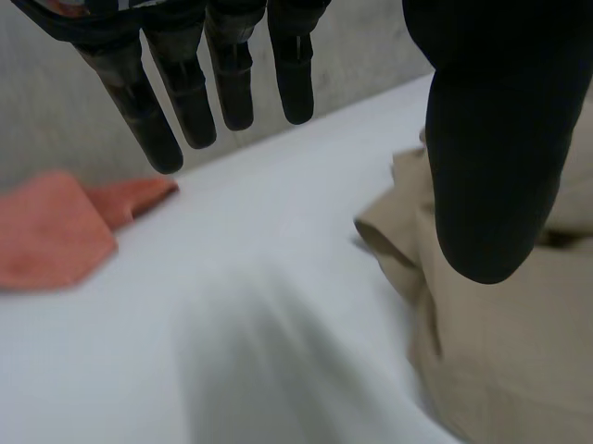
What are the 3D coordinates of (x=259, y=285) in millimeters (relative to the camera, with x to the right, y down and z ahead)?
(-31, 50, 304)

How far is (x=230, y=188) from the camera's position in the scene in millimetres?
538

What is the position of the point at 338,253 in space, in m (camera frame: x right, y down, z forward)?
(0.035, 0.025, 0.310)

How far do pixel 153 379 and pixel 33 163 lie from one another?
0.541 m

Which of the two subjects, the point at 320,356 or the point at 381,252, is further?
the point at 381,252

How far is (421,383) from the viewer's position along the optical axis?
19.0cm

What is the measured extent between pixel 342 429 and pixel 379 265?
0.426ft

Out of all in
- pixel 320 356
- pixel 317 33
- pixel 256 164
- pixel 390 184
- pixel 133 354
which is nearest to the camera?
pixel 320 356

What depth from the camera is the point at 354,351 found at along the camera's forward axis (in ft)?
0.719

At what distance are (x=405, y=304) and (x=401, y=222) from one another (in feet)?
0.211

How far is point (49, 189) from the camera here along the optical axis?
519 mm

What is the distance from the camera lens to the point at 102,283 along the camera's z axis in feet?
1.278

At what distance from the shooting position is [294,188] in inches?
18.25

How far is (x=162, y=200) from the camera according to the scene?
1.946ft

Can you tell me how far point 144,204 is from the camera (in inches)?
21.52

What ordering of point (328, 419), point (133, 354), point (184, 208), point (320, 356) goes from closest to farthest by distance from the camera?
point (328, 419)
point (320, 356)
point (133, 354)
point (184, 208)

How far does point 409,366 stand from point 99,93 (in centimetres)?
64.3

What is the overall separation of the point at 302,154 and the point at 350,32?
34.8 cm

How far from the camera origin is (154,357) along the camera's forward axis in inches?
10.33

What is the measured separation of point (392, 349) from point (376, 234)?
10.1 cm

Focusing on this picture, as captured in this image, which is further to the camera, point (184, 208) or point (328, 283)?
point (184, 208)

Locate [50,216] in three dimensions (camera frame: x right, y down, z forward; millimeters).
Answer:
(-328, -11, 479)

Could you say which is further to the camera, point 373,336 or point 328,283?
point 328,283
